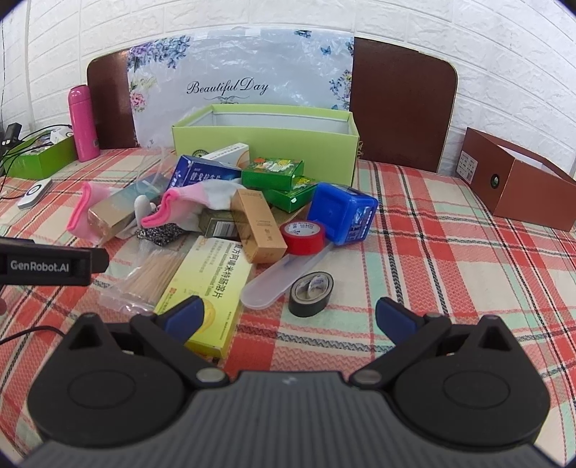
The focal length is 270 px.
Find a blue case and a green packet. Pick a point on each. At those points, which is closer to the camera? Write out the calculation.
Blue case: at (345, 210), depth ≈ 27.0 cm
Green packet: at (262, 174), depth ≈ 30.3 cm
Comparison: 27.0 < 30.3
Answer: blue case
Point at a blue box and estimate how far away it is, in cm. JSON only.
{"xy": [193, 169], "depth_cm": 24.4}
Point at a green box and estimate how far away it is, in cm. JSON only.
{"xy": [320, 137], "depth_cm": 34.2}
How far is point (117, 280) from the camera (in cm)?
23.7
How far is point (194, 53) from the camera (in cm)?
42.0
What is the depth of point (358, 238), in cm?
29.3
